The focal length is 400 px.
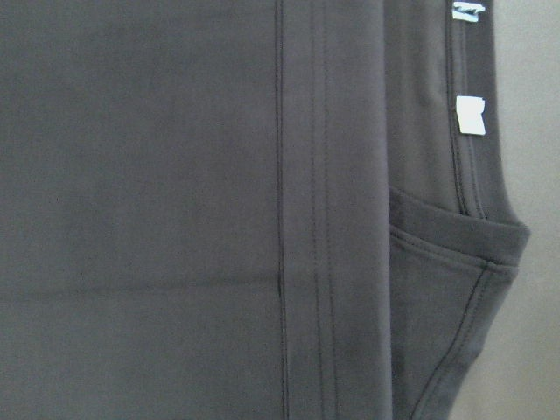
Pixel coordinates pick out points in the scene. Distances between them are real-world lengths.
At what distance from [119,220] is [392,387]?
140 millimetres

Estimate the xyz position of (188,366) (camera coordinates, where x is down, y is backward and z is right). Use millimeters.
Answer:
(68, -174, -40)

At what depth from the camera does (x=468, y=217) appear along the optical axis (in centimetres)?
18.2

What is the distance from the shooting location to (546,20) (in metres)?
0.199

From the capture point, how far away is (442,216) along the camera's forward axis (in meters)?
0.183

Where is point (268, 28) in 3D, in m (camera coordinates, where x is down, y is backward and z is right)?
(-0.086, -0.193, -0.006)

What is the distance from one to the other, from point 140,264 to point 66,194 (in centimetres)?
4.7

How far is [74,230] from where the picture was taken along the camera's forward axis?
0.180m

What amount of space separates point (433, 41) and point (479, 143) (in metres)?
0.053

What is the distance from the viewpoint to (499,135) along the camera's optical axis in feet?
0.624

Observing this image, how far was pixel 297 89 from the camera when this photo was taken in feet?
0.619

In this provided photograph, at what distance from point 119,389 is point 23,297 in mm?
58

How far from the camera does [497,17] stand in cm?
19.9

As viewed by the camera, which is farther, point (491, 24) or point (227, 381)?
point (491, 24)

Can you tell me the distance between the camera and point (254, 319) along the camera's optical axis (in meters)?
0.177

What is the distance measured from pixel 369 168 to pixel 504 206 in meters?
0.064

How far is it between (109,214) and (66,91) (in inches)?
2.47

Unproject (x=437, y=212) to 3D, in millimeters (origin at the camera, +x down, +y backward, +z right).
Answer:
(2, -183, 71)

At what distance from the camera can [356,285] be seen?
7.08 inches
